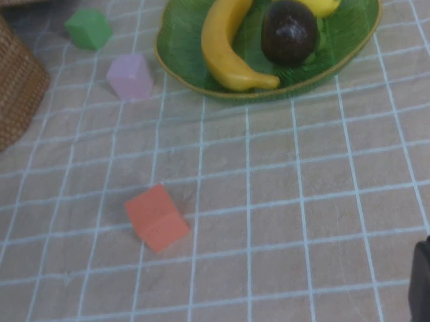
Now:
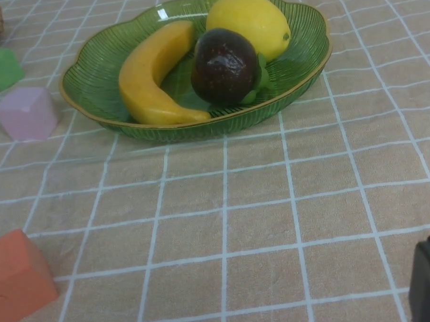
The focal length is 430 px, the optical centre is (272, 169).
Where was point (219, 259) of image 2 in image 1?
[298, 202]
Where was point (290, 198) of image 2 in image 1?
[348, 153]
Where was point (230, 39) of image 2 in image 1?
[294, 11]
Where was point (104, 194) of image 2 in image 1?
[205, 149]
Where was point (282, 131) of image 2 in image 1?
[338, 91]
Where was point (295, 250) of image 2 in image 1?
[354, 195]
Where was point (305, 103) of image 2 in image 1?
[358, 62]
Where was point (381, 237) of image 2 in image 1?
[418, 186]
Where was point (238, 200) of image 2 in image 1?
[307, 154]
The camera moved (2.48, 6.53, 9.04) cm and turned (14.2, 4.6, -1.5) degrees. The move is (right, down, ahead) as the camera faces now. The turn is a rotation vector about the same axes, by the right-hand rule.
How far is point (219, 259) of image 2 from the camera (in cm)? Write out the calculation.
Same point in image 1: (298, 202)
Lens distortion: small
With the camera's turn undone = (298, 202) rotated by (-14.2, -4.6, 1.5) degrees = (261, 314)
Shift in y = 314 - 259 = 55 px
Pixels from centre = 314 - 169 = 145 px
Depth = (focal length · move down - pixels from centre · move ahead) / shift = (430 · 6.53 - 145 · 9.04) / 55 = (2807.9 - 1310.8) / 55 = 1497.1 / 55 = 27.2 cm
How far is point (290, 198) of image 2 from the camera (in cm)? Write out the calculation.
Same point in image 1: (348, 153)
Lens distortion: small
With the camera's turn undone = (348, 153) rotated by (-14.2, -4.6, 1.5) degrees = (313, 262)
Shift in y = 262 - 198 = 64 px
Pixels from centre = 262 - 169 = 93 px
Depth = (focal length · move down - pixels from centre · move ahead) / shift = (430 · 6.53 - 93 · 9.04) / 64 = (2807.9 - 840.72) / 64 = 1967.18 / 64 = 30.7 cm
